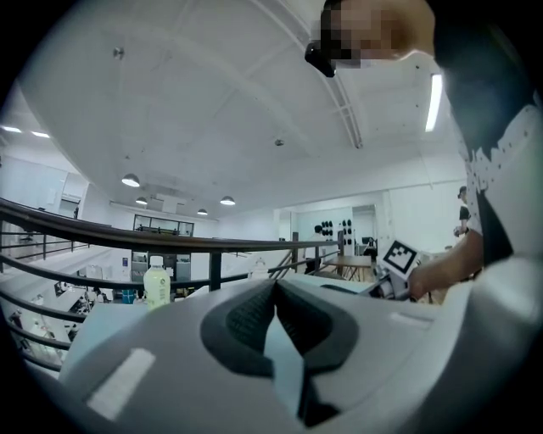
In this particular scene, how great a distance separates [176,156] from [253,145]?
8.886 feet

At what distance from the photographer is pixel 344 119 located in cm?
208.5

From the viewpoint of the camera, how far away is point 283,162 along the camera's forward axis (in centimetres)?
413.0

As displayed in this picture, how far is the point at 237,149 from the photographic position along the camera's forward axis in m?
3.522

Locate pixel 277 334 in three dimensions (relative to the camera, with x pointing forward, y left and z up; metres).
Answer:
(0.295, -0.008, -0.346)

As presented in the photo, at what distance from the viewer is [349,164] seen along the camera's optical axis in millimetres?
3011

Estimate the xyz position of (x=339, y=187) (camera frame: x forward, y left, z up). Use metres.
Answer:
(3.143, -1.715, 0.770)

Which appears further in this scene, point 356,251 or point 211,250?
point 356,251

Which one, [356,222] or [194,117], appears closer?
[194,117]

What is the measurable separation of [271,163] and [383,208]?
424.7cm

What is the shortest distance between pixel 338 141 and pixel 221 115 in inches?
119.55

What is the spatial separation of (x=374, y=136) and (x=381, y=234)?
305.7 cm

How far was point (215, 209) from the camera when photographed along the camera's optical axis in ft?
21.956

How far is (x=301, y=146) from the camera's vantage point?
10.408ft

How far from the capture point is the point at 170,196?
15.732 feet

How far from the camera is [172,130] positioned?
2485 millimetres

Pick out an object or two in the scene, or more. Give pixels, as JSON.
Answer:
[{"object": "pale green bottle", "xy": [155, 284]}]
